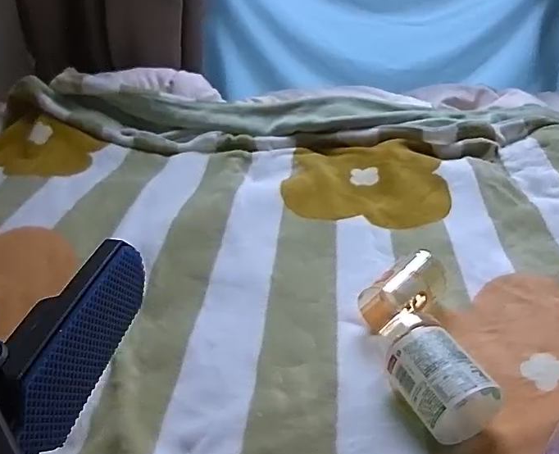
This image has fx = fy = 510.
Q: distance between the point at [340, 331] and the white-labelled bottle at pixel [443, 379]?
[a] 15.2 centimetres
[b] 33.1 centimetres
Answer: a
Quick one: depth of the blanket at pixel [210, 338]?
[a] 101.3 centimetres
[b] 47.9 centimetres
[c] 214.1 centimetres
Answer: b
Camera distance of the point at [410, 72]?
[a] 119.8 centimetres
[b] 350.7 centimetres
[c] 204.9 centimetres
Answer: a
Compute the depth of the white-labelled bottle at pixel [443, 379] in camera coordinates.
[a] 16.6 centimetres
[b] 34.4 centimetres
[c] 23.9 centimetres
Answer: b
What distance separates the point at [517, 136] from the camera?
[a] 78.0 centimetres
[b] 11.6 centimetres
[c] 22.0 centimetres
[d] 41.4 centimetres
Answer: a
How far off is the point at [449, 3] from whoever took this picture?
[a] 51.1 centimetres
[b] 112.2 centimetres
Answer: b
